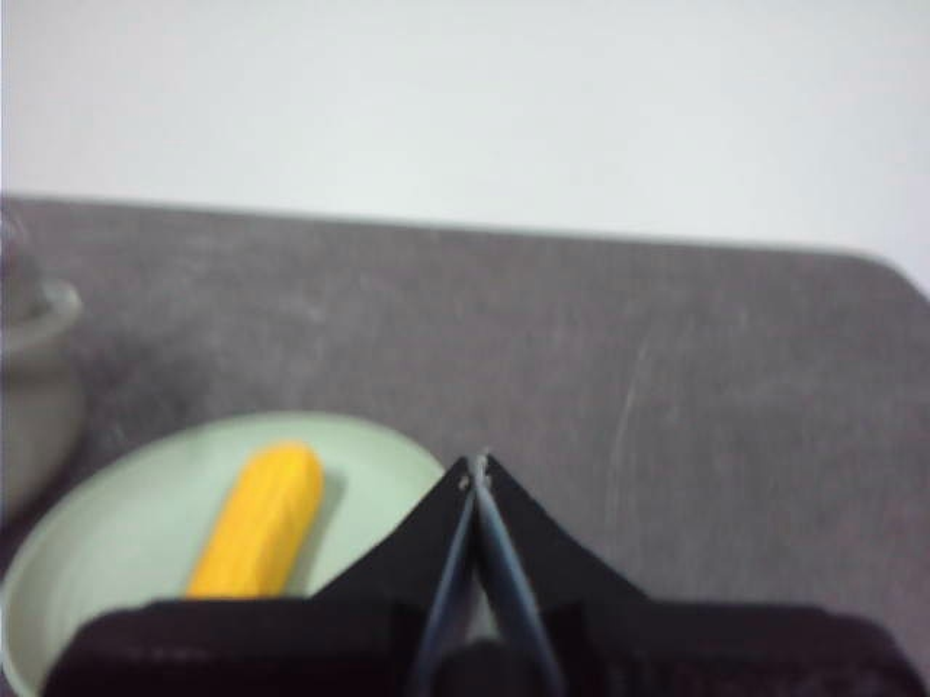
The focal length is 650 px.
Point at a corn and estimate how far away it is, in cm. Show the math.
Pixel: (262, 519)
Opposite edges: (222, 509), (301, 546)
Apparent span = √((301 − 222)² + (546 − 509)²) = 87 px
Physical span ≈ 4.1 cm
Depth = focal length × physical span / apparent span = 650 × 4.1 / 87 = 30.6 cm
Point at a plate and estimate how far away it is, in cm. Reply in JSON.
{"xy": [130, 537], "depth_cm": 33.3}
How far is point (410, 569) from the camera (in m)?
0.086
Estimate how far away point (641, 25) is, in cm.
67.3
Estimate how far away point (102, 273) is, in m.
0.642
